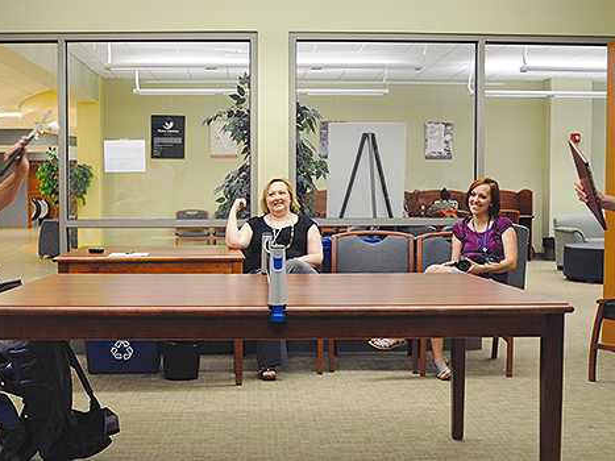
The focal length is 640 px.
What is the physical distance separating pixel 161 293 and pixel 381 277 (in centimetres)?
104

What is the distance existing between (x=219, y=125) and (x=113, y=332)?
3.26m

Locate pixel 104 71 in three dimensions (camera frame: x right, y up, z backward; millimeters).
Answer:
(-1600, 1252, -4971)

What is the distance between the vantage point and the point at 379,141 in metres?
5.19

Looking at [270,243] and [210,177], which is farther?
[210,177]

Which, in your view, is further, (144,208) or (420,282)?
(144,208)

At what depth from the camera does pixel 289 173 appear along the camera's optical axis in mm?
5010

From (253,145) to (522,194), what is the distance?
7871 mm

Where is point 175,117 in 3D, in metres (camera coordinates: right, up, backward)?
(-1.05, 0.90, -5.05)

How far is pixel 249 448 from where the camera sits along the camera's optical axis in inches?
109

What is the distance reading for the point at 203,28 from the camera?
4.82 m

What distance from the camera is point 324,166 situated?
16.9 feet

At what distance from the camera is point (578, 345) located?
494 centimetres

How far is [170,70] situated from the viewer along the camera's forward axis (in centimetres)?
500

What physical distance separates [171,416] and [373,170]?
2.75 meters

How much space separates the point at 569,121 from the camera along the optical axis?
11662 millimetres

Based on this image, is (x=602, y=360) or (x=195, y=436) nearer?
(x=195, y=436)

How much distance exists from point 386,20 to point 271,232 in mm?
1933

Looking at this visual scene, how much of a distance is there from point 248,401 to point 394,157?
8.26 ft

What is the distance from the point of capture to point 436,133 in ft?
17.1

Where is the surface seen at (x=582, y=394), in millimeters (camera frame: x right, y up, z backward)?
(1563, -932, -3686)
